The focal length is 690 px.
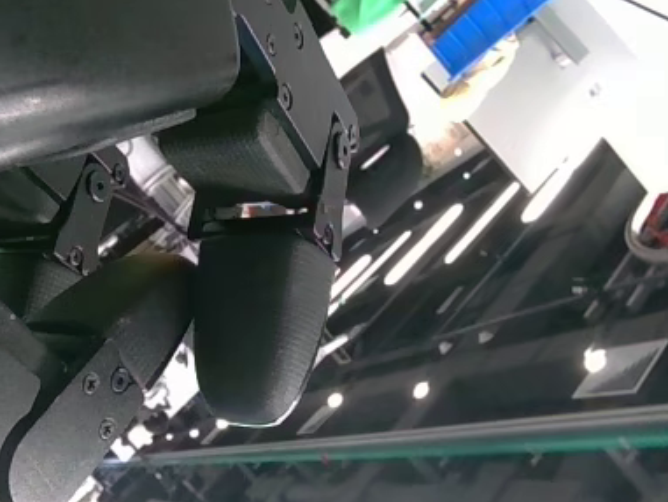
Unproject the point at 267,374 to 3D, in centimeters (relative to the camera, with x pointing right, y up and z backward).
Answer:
(-1.2, -2.2, -12.3)

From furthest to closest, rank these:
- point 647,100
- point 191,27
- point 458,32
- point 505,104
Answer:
point 647,100, point 505,104, point 458,32, point 191,27

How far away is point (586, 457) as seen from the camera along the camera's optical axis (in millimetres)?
4583

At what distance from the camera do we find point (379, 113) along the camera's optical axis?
2357mm

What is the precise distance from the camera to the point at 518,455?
16.153ft

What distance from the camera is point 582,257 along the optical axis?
613.5 cm

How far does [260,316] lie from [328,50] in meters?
1.304

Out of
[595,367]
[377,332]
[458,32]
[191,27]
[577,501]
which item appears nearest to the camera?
[191,27]

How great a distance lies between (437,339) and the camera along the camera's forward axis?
242.16 inches

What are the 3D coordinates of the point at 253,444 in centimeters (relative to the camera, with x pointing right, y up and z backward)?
(-78.0, -186.6, -651.9)

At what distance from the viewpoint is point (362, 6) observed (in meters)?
1.133

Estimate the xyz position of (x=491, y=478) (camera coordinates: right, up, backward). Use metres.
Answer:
(1.104, -1.606, -4.933)

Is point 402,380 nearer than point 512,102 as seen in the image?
No

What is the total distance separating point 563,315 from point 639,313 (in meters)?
0.566

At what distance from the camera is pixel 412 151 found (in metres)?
2.342

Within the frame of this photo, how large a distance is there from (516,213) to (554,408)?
226.2 centimetres

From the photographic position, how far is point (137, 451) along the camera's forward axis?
707.2 cm

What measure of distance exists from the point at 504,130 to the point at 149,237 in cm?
243.2

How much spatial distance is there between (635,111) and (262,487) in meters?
5.141

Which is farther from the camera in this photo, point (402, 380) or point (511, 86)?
point (402, 380)

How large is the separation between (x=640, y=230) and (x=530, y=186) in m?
4.784

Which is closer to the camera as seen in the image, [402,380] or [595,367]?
[595,367]

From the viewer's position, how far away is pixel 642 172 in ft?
8.318
